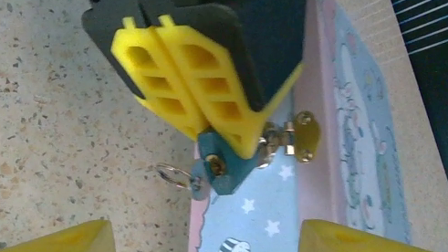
[request] sideways move needed to align with the brass hinge plate at pixel (x=302, y=135)?
(a) right: 43 mm
(b) left: 43 mm
[reply] a
[request] gripper pushed 20 mm where it points... still short of the padlock at pixel (x=228, y=167)?
(a) Yes
(b) No
[reply] a
[request] The distance from the gripper fingertips to the tiny key at pixel (x=198, y=183) is what?
(a) 102 mm
(b) 62 mm
(c) 38 mm
(d) 23 mm
[reply] c
[request] If we only count the gripper's forward direction, how far is the brass hinge plate at pixel (x=302, y=135) from the fingertips?
(a) 68 mm
(b) 38 mm
[reply] a
[request] teleop check: sideways distance from claw to the padlock at pixel (x=228, y=167)?
[reply] Right: 8 mm
